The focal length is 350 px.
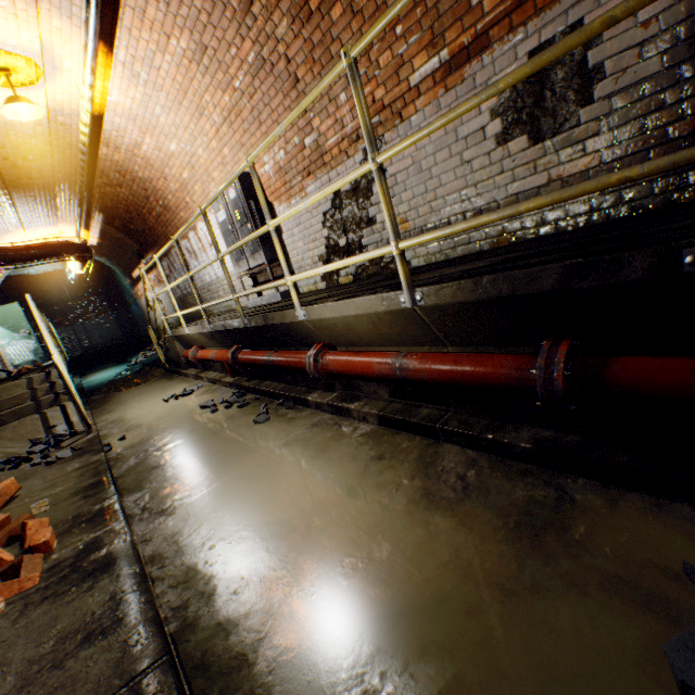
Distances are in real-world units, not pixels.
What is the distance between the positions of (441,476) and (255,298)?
5394 mm

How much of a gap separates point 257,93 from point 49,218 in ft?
29.6

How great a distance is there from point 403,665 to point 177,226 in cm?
901

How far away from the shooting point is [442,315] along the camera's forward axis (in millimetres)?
2006

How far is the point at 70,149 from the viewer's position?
6.65 metres

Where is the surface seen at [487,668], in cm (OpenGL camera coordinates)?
(42, -96, -104)

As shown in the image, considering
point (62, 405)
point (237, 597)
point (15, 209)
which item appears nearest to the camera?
point (237, 597)

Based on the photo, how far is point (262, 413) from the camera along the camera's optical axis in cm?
357

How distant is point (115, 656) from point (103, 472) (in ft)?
7.30

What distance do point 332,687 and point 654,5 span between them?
11.4 ft

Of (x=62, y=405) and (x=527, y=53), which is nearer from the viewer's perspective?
(x=527, y=53)

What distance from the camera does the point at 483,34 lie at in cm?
246

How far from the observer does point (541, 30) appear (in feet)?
7.31

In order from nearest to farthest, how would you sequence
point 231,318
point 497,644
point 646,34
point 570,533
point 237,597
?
point 497,644 < point 570,533 < point 237,597 < point 646,34 < point 231,318

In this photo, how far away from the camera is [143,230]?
9.66 metres

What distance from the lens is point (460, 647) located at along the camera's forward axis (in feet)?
3.63

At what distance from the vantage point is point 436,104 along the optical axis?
2889 millimetres

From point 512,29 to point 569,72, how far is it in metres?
0.53

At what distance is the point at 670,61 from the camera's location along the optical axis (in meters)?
1.90

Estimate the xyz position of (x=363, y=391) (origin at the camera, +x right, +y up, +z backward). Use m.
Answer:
(0.14, -0.38, -2.98)

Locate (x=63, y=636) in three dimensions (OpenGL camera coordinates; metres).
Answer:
(-1.17, -1.20, -1.44)

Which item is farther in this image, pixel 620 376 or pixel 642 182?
pixel 642 182

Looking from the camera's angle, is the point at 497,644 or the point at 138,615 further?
the point at 138,615
